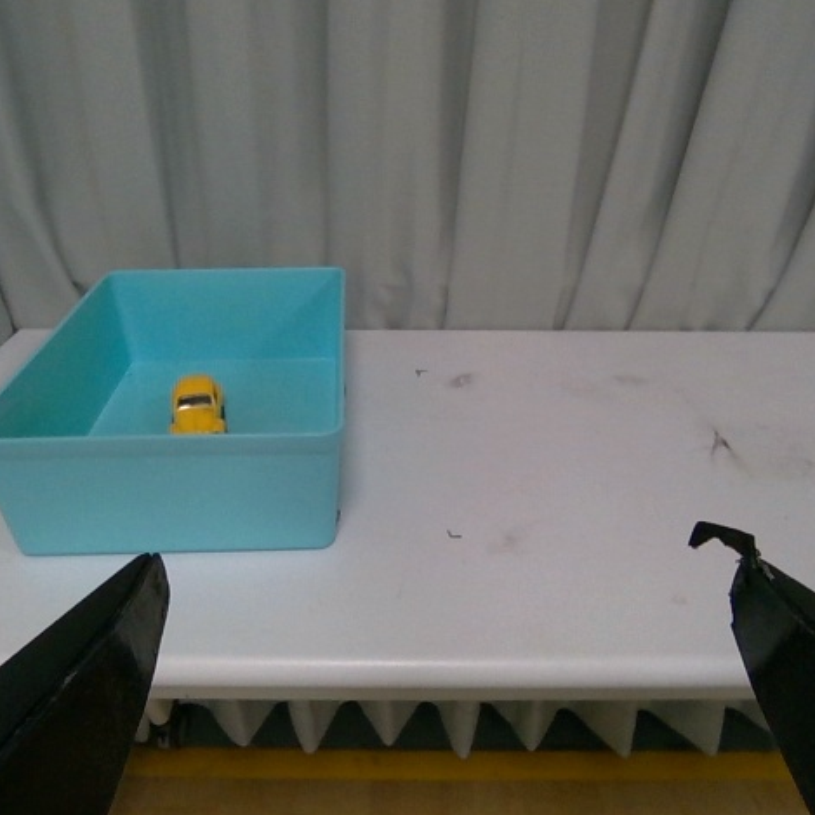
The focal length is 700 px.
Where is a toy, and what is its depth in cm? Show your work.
Position in the image: (197, 395)
Edges: (172, 404), (223, 404)
Apparent size = 223 - 172 = 51 px
True size ≈ 4.1 cm
Depth = focal length · true size / apparent size = 700 · 4.1 / 51 = 56.3 cm
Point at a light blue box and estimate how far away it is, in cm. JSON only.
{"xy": [89, 421], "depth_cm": 61.3}
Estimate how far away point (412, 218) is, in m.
0.687
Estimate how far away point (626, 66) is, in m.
0.617
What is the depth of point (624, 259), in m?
0.713
